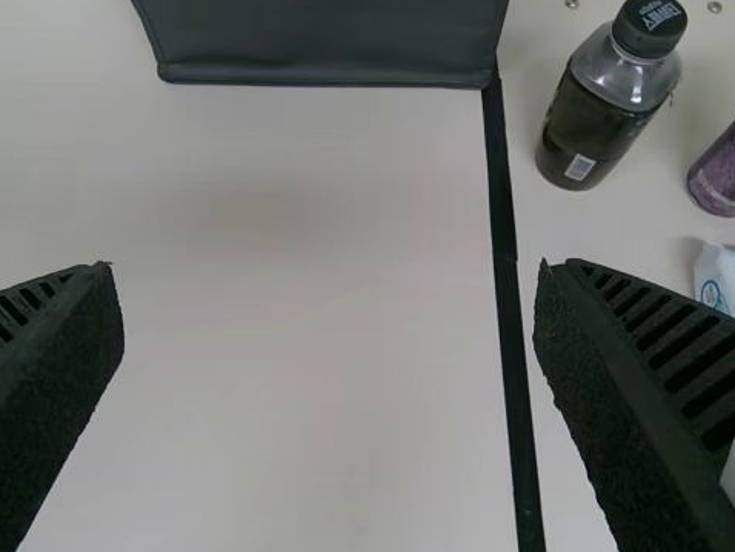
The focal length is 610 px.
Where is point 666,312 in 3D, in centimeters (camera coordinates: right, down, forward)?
(4.5, 0.5, 9.0)

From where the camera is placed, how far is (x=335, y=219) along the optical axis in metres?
0.49

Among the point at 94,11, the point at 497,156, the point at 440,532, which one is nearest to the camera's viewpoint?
the point at 440,532

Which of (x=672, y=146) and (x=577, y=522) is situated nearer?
(x=577, y=522)

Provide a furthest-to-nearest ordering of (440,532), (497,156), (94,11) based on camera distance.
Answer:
(94,11), (497,156), (440,532)

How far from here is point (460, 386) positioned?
1.448 feet

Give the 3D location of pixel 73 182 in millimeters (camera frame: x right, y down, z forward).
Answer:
(-245, -78, 498)

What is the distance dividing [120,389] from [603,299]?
0.41 metres

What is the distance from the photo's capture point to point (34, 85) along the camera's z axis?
1.754 feet

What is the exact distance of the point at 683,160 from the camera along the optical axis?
1.701 ft

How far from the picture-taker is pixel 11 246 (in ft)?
1.56

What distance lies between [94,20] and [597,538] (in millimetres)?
609

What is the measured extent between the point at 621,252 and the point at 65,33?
1.774 ft

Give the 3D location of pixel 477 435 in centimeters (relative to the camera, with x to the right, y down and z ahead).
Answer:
(7.7, 11.1, 42.9)

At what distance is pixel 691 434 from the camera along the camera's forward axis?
0.07 metres

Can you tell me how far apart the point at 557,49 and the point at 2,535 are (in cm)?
59.0

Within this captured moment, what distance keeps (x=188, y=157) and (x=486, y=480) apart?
0.35 metres

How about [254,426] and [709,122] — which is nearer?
[254,426]

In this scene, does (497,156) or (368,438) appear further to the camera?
(497,156)

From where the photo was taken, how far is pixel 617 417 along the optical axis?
3.17 inches

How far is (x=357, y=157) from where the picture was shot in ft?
1.68

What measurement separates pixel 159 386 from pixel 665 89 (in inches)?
15.90

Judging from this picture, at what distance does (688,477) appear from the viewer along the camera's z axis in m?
0.07
